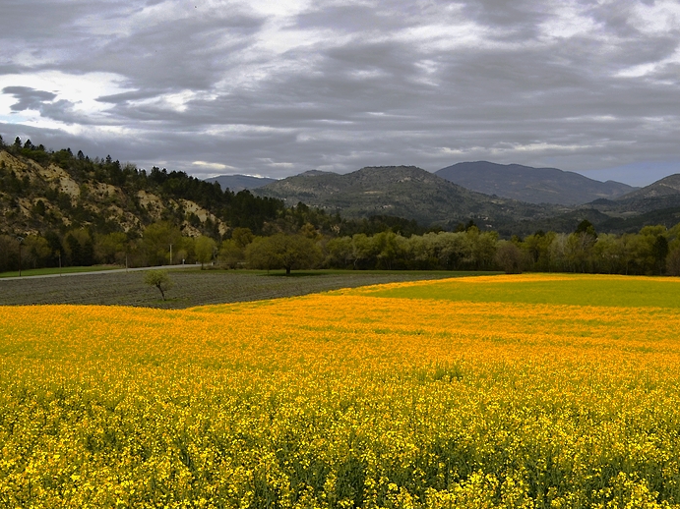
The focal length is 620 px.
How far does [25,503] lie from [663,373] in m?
15.5

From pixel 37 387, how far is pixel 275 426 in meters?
6.60

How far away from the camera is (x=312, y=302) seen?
55.1m

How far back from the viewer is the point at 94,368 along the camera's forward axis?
52.9 ft

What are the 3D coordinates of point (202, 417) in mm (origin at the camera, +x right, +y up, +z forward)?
(-2369, -2879, 11117)

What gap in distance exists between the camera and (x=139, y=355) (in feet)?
61.7

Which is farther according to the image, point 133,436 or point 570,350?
point 570,350

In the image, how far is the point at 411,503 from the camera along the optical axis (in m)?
7.03

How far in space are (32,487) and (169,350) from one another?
1239 cm

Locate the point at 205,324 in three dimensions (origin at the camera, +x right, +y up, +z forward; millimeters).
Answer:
(-6231, -3381, 30033)

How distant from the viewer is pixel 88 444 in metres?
10.8

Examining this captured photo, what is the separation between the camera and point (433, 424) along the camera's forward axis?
403 inches

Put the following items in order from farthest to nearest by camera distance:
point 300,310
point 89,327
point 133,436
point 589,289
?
point 589,289 > point 300,310 > point 89,327 > point 133,436

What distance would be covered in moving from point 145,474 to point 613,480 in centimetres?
612

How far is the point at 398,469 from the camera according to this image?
28.4 feet

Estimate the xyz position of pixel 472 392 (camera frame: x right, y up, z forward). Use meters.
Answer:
(2.93, -3.05, 13.21)

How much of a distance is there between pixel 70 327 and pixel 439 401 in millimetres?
19462

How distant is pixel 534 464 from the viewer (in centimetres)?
855

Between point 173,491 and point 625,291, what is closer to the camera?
point 173,491

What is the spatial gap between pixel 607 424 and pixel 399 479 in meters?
4.02

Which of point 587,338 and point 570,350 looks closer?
point 570,350

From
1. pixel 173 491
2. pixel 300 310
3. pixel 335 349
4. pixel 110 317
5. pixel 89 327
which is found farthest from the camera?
pixel 300 310

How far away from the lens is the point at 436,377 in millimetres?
16388
